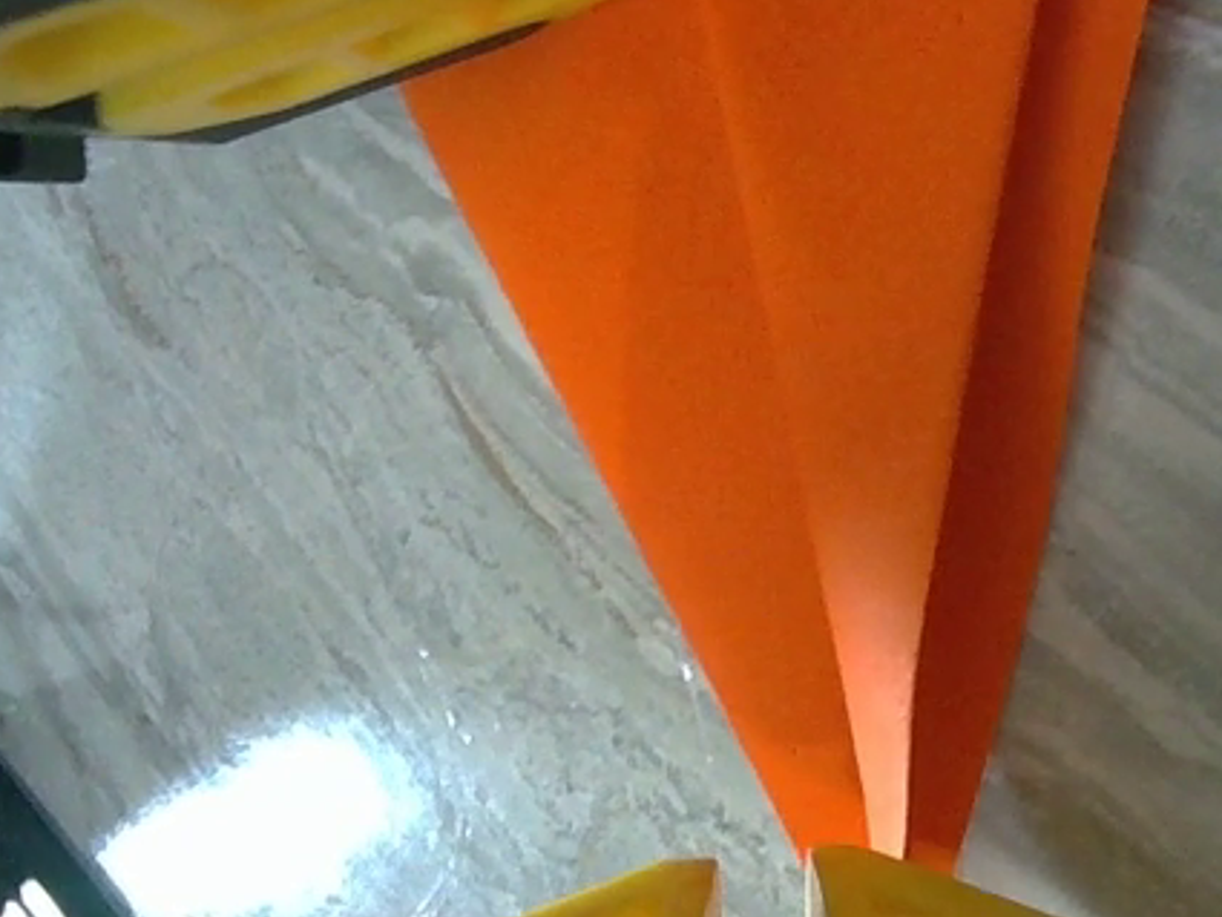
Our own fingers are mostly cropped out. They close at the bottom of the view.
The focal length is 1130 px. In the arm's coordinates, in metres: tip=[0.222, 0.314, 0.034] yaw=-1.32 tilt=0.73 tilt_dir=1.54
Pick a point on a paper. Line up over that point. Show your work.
Paper: pixel (809, 309)
Going straight down, the gripper lands at: (870, 829)
Error right in the image ~ -0.006 m
Error up in the image ~ 0.048 m
Image right, in the arm's axes = (cos(yaw), sin(yaw)) = (cos(-1.32), sin(-1.32)) = (0.248, -0.969)
Image up, in the arm's axes = (-sin(yaw), cos(yaw)) = (0.969, 0.248)
Move = error right * image right + error up * image up = -0.006 * (0.248, -0.969) + 0.048 * (0.969, 0.248) = (0.045, 0.018) m
Goal = tip + move = (0.222, 0.314) + (0.045, 0.018) = (0.267, 0.332) m
Length of the move = sqrt(0.045**2 + 0.018**2) = 0.048 m
Lined up already (within 0.02 m)? 0.048 >= 0.02, so no
